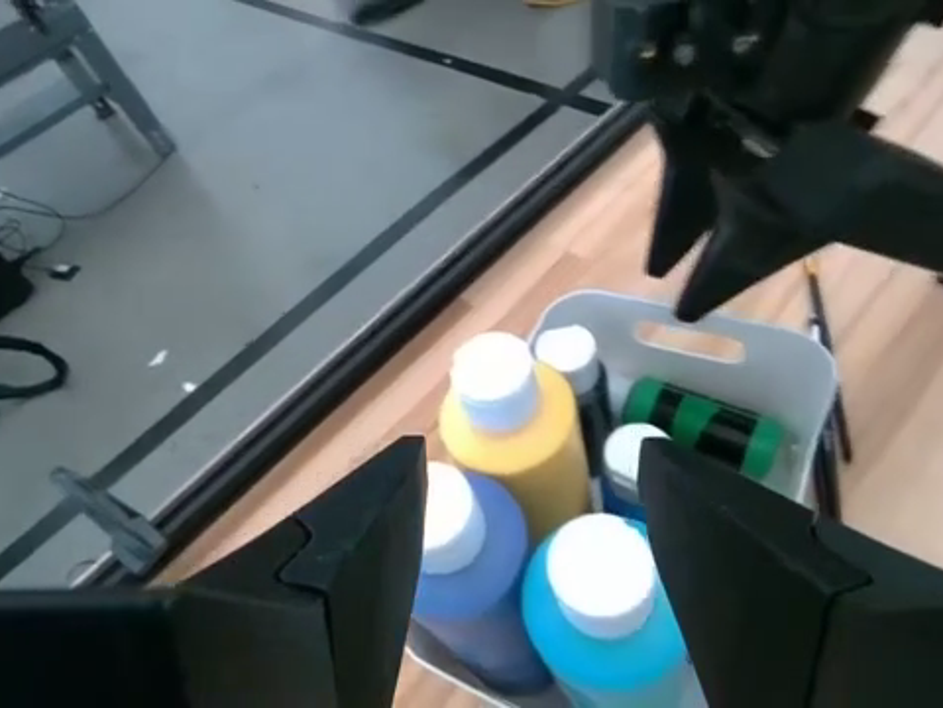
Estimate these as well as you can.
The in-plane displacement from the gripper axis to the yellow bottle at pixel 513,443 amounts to 1 millimetre right and 44 millimetres down.
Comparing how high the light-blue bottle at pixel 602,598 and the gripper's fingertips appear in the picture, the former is lower.
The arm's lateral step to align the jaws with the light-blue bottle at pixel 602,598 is 22 millimetres right.
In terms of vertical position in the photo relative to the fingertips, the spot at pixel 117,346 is further up.
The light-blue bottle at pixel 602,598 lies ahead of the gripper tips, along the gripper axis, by 38 millimetres.
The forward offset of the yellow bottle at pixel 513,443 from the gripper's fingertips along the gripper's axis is 95 millimetres.
